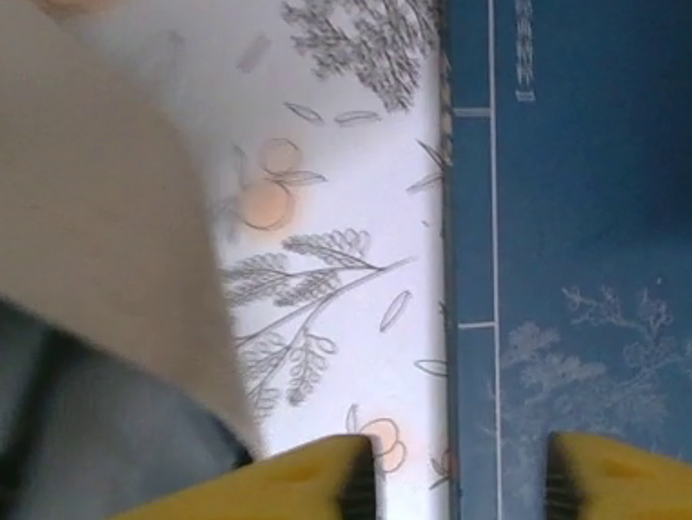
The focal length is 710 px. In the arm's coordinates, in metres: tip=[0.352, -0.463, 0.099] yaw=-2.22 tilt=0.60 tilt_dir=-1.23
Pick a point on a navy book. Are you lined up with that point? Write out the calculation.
Navy book: pixel (656, 13)
Going straight down, the gripper lands at: (347, 367)
Gap right in the picture ≈ 0.077 m
Gap up in the picture ≈ 0.084 m
Picture right, in the arm's axes = (cos(yaw), sin(yaw)) = (cos(-2.22), sin(-2.22)) = (-0.605, -0.797)
Picture up, in the arm's axes = (-sin(yaw), cos(yaw)) = (0.797, -0.605)
Move = gap right * picture right + gap up * picture up = 0.077 * (-0.605, -0.797) + 0.084 * (0.797, -0.605) = (0.020, -0.112) m
Target = tip + move = (0.352, -0.463) + (0.020, -0.112) = (0.372, -0.575) m
Distance to move = sqrt(0.020^2 + (-0.112)^2) = 0.114 m
Lined up (within 0.02 m)? 0.114 >= 0.02, so no
